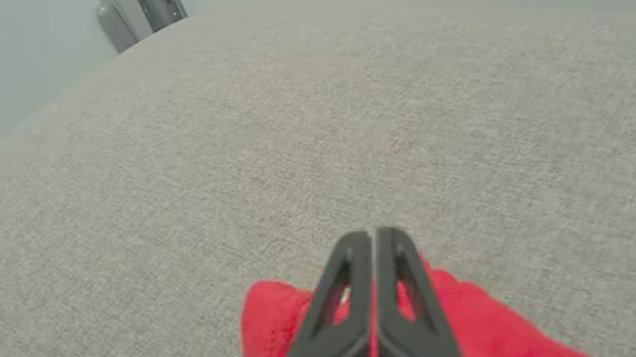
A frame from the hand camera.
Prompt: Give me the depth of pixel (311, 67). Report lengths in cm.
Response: 37.8 cm.

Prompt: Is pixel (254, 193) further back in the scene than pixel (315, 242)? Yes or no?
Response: Yes.

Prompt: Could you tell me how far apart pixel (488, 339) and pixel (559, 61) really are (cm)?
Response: 19.3 cm.

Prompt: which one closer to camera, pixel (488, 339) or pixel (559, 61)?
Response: Pixel (488, 339).

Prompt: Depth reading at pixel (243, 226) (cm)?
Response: 27.3 cm.

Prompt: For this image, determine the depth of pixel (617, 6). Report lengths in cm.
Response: 60.9 cm.

